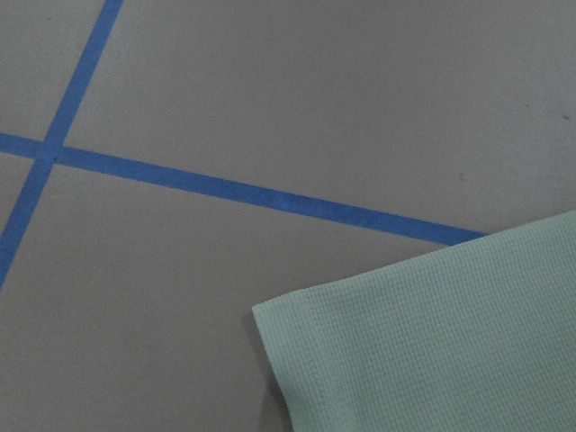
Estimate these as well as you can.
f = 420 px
Prompt: What depth does the camera see point (355, 397) at? Reply in plain English.
Response: The camera is separated from point (355, 397) by 177 mm.

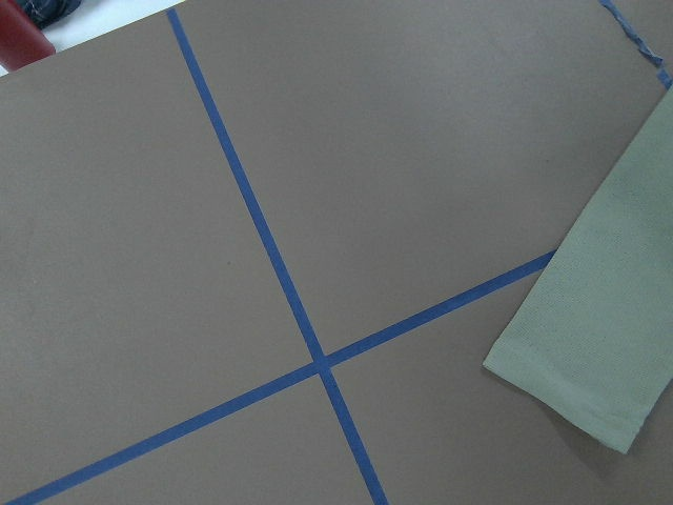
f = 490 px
Prompt: What depth does the camera see point (445, 130) at? Reply in plain English.
Response: The camera is separated from point (445, 130) by 451 mm.

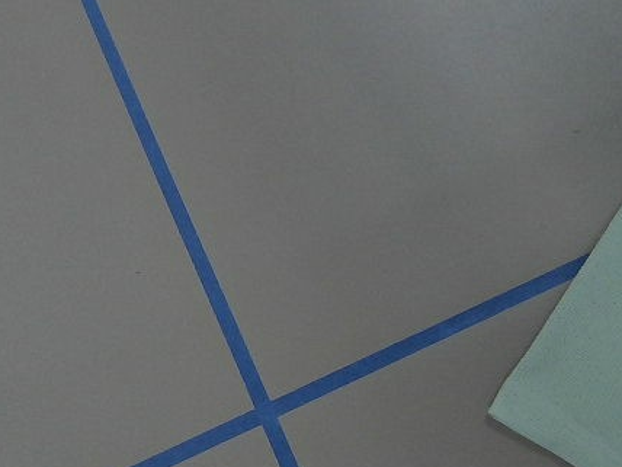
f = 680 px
Prompt: What depth does the camera see point (153, 108) at? Reply in plain English.
Response: The camera is separated from point (153, 108) by 461 mm.

